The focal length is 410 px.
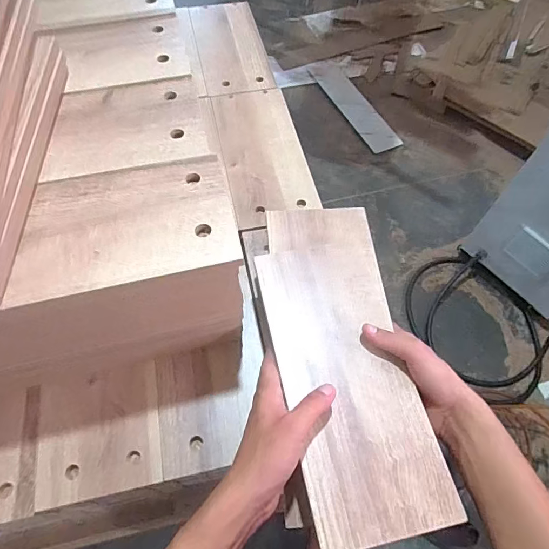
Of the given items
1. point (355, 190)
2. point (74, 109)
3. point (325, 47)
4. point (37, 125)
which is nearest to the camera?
point (37, 125)

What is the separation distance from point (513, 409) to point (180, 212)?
4.709 feet

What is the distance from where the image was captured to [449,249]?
1681mm

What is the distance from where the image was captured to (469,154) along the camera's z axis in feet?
6.672

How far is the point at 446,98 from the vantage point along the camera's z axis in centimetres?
201.6

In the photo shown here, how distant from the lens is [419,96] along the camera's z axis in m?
2.079

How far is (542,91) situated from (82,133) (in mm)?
2177

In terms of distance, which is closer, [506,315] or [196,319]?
[196,319]

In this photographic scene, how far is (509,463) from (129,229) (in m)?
0.394

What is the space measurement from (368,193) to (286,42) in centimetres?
108.7

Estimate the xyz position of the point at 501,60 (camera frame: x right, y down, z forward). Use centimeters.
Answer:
(117.4, -110.5, 209.8)

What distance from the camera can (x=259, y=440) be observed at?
0.351 m

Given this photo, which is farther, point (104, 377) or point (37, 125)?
point (104, 377)

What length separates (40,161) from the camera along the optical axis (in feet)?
1.304

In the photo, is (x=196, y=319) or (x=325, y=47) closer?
(x=196, y=319)

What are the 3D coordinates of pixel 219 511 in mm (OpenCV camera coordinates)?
(-43, 185, 325)

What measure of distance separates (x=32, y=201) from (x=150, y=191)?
0.355ft

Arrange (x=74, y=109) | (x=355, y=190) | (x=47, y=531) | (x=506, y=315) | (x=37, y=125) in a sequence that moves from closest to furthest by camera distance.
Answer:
(x=37, y=125) < (x=74, y=109) < (x=47, y=531) < (x=506, y=315) < (x=355, y=190)

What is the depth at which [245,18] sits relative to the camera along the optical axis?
85.3 centimetres

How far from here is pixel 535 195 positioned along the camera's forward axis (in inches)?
50.28

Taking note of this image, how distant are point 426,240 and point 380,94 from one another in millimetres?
932

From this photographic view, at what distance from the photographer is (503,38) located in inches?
84.85

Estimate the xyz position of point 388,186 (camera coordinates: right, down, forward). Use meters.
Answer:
(0.515, -0.401, 1.851)
